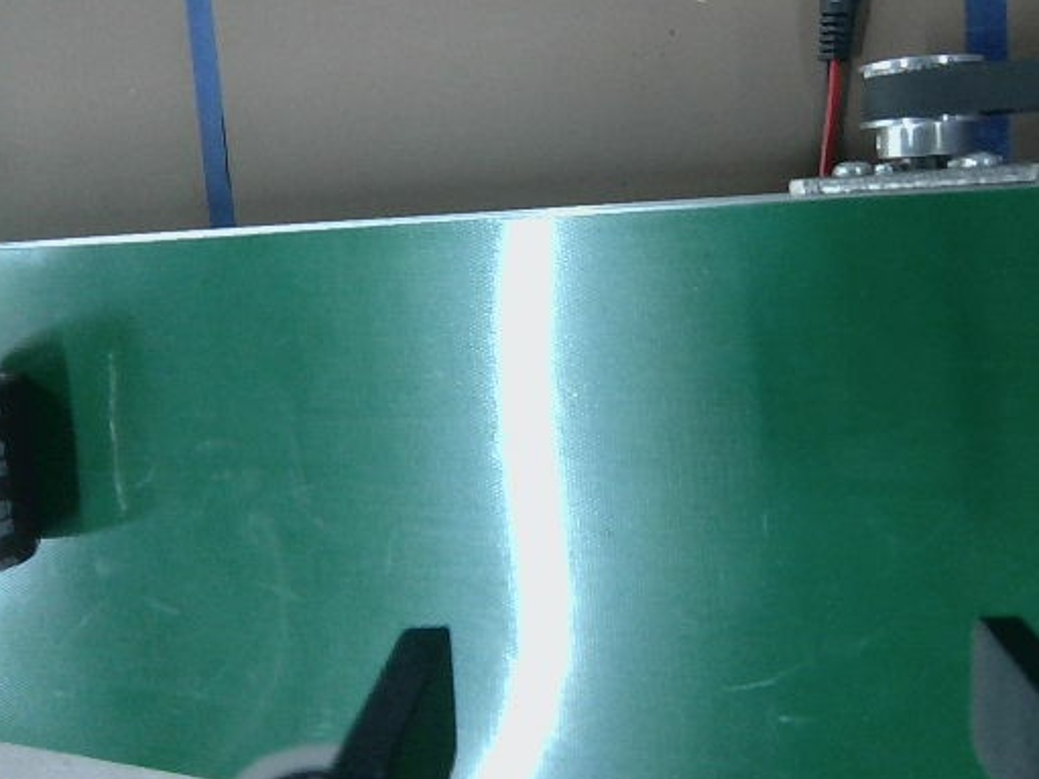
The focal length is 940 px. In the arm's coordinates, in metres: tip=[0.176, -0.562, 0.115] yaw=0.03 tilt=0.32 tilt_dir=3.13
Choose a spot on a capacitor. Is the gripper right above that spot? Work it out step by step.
Capacitor: pixel (7, 476)
Going straight down, the gripper lands at: (760, 559)
Error right in the picture: about -0.202 m
Error up in the picture: about 0.007 m
Picture right, in the arm's axes = (cos(yaw), sin(yaw)) = (cos(0.03), sin(0.03)) = (1.000, 0.030)
Picture up, in the arm's axes = (-sin(yaw), cos(yaw)) = (-0.030, 1.000)
Move = error right * picture right + error up * picture up = -0.202 * (1.000, 0.030) + 0.007 * (-0.030, 1.000) = (-0.202, 0.001) m
Target = tip + move = (0.176, -0.562) + (-0.202, 0.001) = (-0.026, -0.561) m
Length of the move = sqrt((-0.202)^2 + 0.001^2) = 0.202 m
Lined up (within 0.02 m)? 0.202 >= 0.02, so no
